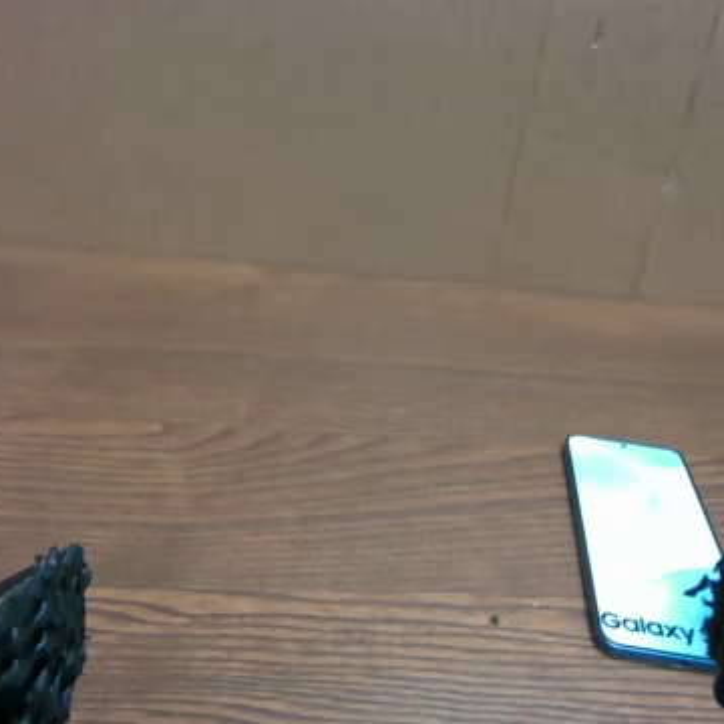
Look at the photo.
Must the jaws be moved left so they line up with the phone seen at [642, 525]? nope
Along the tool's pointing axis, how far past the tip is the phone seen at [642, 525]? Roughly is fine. Approx. 207 mm.
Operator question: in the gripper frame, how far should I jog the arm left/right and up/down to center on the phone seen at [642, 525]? 128 mm right; 162 mm down.
